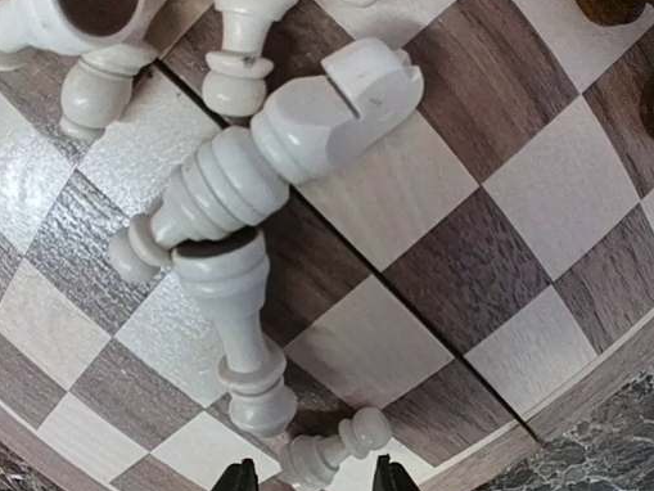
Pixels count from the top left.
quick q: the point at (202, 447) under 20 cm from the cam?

yep

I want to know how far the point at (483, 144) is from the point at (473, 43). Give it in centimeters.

2.0

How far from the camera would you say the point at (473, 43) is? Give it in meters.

0.075

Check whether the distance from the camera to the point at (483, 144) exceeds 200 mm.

nope

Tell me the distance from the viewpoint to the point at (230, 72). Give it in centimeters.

6.6

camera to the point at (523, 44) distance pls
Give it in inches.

2.9

